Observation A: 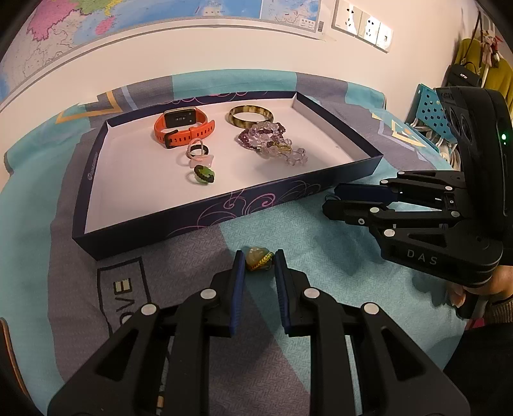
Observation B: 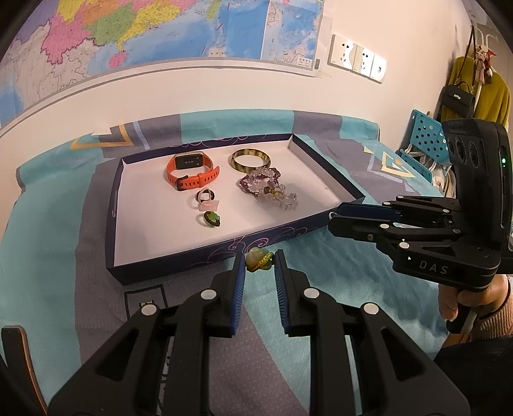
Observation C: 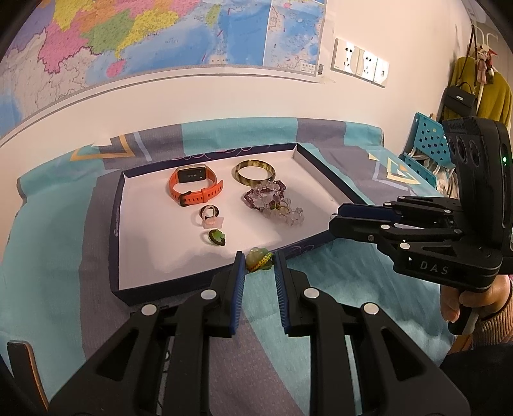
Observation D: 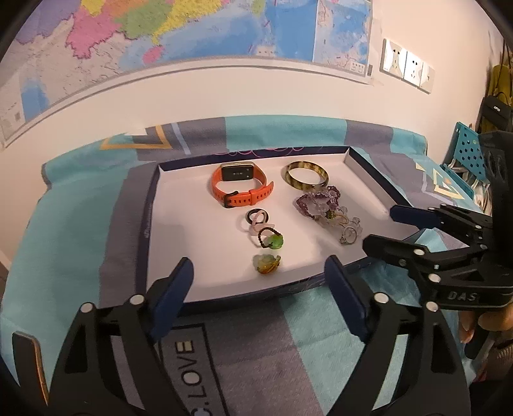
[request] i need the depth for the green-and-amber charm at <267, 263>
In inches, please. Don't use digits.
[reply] Six inches.
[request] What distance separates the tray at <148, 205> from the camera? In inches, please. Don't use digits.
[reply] Seven inches.
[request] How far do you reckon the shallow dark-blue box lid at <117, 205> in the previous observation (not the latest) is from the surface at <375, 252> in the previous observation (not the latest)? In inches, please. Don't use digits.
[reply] Thirteen inches.
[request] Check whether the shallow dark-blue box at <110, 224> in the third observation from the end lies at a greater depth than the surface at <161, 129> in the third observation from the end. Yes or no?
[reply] No.
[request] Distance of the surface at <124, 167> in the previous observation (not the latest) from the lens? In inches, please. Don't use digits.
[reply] Twelve inches.
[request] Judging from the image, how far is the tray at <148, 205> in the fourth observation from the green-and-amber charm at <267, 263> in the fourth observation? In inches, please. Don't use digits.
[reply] Five inches.
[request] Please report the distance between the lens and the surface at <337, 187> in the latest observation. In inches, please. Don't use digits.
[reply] Ten inches.
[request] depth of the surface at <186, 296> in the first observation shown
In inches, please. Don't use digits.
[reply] Four inches.
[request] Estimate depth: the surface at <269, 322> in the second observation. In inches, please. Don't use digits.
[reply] Six inches.
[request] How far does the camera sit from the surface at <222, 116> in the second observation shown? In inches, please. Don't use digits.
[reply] Fourteen inches.
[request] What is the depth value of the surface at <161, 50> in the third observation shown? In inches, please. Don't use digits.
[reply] Nine inches.
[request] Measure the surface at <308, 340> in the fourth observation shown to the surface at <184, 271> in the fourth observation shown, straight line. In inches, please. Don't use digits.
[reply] Four inches.
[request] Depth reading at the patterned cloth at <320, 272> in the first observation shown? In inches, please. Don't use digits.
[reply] Five inches.
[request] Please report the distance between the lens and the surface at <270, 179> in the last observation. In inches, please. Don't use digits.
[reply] Ten inches.
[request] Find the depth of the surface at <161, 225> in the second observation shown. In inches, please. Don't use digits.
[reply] Eight inches.
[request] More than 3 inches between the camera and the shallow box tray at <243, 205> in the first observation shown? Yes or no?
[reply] Yes.
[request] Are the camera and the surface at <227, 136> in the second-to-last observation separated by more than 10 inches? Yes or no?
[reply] Yes.
